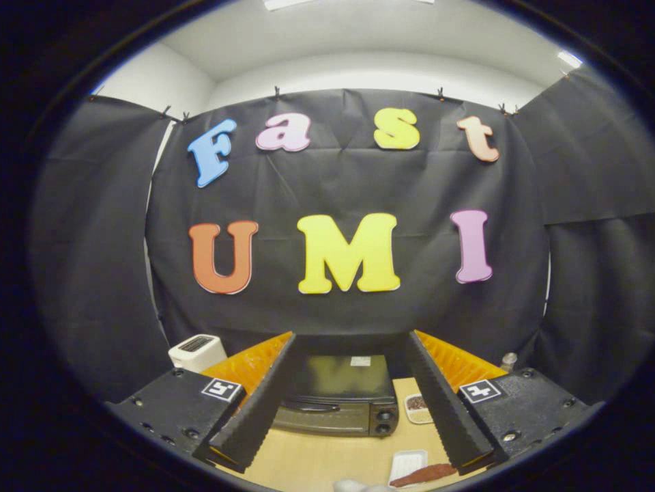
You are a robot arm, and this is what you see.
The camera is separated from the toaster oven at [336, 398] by 32.8 cm.
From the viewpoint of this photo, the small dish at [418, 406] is 41.0 cm away.
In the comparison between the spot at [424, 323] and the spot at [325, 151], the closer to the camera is the spot at [424, 323].
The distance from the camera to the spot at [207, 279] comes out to 78.3 cm.
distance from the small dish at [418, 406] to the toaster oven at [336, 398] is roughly 30.7 cm
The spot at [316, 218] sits 78.6 cm from the camera.
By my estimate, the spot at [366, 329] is 70.1 cm from the camera.
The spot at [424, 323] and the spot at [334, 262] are 40.6 cm apart.
